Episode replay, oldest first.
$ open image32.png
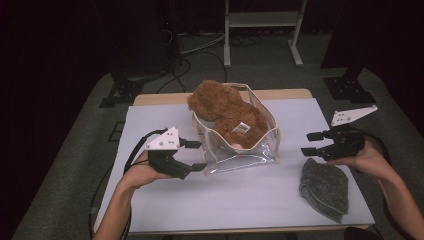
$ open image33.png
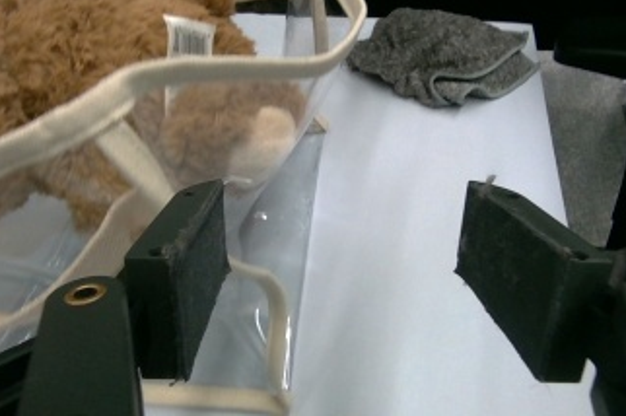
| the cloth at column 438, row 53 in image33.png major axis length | 6 in |
